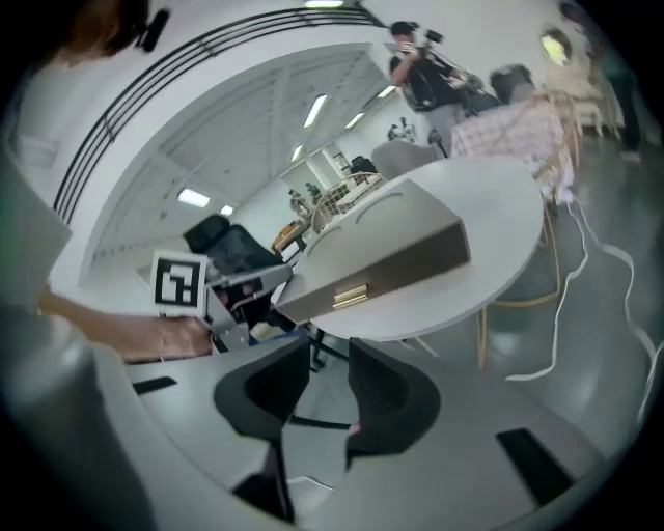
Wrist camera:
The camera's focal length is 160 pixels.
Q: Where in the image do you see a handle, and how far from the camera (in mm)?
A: (351,295), 163mm
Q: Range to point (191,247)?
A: 731mm
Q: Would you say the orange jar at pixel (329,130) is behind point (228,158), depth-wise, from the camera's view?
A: I can't answer that: there isn't an orange jar in the photo.
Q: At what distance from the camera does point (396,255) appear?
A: 129mm
